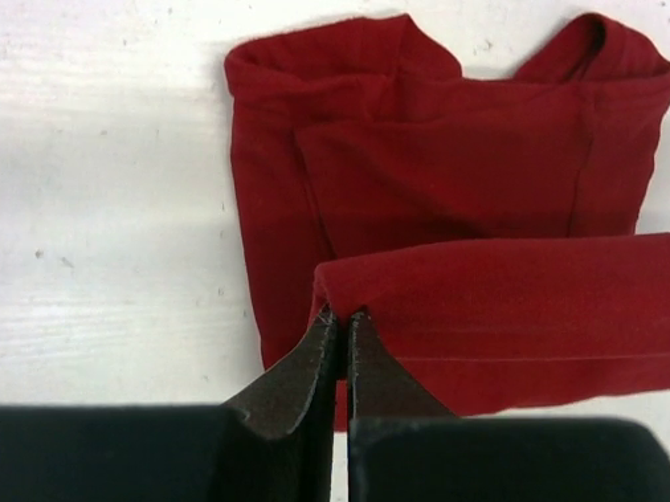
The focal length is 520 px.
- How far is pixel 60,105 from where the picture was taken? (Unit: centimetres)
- 23.9 cm
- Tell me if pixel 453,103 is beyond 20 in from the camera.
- no
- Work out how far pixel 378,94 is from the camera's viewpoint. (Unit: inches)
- 10.2 in
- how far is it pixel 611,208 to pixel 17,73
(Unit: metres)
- 0.331 m
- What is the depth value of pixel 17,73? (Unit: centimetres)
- 23.3 cm
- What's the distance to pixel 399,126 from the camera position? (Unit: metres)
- 0.263 m
